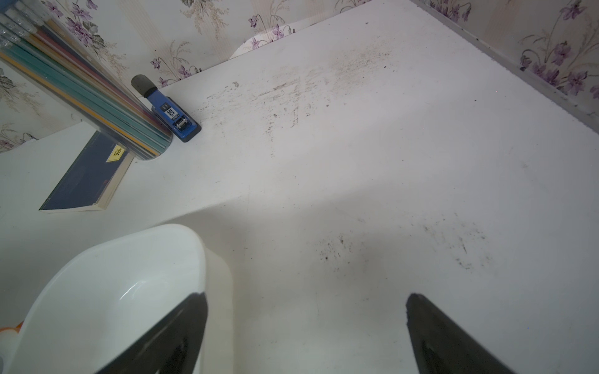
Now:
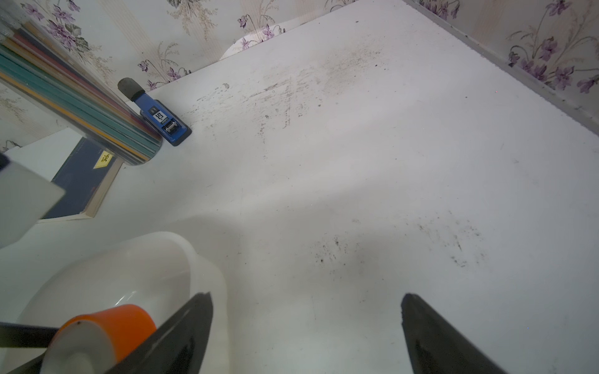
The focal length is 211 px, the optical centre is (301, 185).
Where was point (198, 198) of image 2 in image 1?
[206, 193]
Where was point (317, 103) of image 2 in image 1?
[325, 104]
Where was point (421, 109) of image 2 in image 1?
[429, 111]
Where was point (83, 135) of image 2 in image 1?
[98, 128]
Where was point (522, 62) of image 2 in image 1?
[534, 66]
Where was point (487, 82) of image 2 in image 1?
[497, 86]
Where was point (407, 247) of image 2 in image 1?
[412, 248]
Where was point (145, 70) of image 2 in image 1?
[157, 67]
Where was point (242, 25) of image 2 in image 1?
[253, 25]
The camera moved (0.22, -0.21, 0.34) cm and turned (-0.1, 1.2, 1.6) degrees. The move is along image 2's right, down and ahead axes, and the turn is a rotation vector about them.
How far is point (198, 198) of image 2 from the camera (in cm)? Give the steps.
Same point in image 1: (206, 193)
Lens distortion: small
Corrected for the turn = (206, 193) rotated by (0.1, -1.2, -1.6) degrees = (201, 195)
Parallax in x = 201 − 198 = 3 px, too small to triangulate
Depth ≈ 27.2 cm
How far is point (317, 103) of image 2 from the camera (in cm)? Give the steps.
Same point in image 1: (325, 104)
Lens distortion: small
Corrected for the turn = (325, 104) rotated by (0.1, -1.2, -1.6) degrees = (318, 103)
Parallax in x = 318 − 317 = 1 px, too small to triangulate
Depth ≈ 30.6 cm
